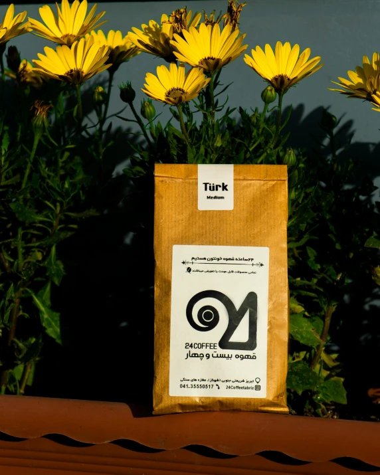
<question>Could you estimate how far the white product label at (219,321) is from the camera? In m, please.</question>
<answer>0.606 metres</answer>
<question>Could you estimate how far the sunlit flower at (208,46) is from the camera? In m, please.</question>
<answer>0.642 metres</answer>
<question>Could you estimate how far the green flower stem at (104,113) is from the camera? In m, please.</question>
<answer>0.723 metres</answer>
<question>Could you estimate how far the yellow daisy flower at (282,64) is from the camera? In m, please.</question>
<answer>0.649 metres</answer>
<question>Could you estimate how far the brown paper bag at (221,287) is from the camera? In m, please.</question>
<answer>0.607 metres</answer>
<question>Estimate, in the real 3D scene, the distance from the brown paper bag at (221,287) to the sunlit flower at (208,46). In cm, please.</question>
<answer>18.3 centimetres</answer>
